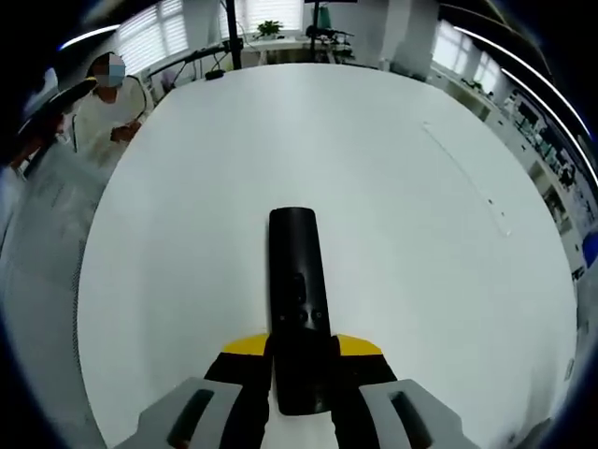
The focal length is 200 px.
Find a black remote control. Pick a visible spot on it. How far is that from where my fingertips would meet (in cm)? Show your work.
Where the fingertips would meet: at (316, 317), depth ≈ 12.8 cm
Black remote control: at (297, 289), depth ≈ 12.7 cm
Ahead = object depth − fingertip depth = 12.7 − 12.8 = -0.1 cm
Right of the fingertips ≈ -1.3 cm
Down from the fingertips ≈ -2.1 cm
Total distance = √(ahead² + right² + down²) = √((-0.1)² + (-1.3)² + (-2.1)²) = 2.5 cm
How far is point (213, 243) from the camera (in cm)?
17.5
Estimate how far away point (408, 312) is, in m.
0.147
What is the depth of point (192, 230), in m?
0.181
